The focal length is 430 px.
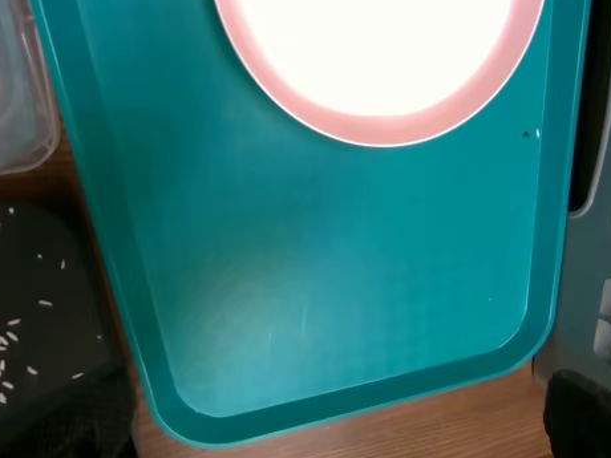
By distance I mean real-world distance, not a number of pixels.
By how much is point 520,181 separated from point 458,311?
0.107 metres

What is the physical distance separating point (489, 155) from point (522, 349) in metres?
0.164

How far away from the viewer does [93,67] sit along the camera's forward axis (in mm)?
228

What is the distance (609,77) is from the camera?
0.816 feet

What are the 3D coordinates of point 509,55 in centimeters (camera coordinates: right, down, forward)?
(12.1, -10.4, 24.7)

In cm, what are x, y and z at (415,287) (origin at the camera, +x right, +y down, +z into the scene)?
(8.0, 4.2, 30.7)

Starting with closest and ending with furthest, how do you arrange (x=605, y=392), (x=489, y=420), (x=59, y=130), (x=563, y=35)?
(x=605, y=392), (x=59, y=130), (x=563, y=35), (x=489, y=420)

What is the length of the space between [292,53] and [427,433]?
1.041ft

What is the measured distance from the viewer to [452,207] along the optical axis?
29.2 centimetres

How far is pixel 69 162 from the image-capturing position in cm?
24.1

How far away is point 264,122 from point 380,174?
0.260 feet

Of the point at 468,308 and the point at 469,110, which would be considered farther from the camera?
the point at 468,308

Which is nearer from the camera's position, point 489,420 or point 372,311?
point 372,311

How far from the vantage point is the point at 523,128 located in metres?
0.283

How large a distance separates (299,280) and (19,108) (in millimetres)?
178

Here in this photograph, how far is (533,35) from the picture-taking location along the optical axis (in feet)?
0.866

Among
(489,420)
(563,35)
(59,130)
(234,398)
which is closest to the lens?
(59,130)

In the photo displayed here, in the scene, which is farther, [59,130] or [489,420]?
[489,420]

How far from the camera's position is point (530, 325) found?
0.333m

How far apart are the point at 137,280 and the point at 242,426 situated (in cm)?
13.0

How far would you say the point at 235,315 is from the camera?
28.7 centimetres

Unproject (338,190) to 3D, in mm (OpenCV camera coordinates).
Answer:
(21, -24, 274)

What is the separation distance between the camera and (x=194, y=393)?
30.0 cm
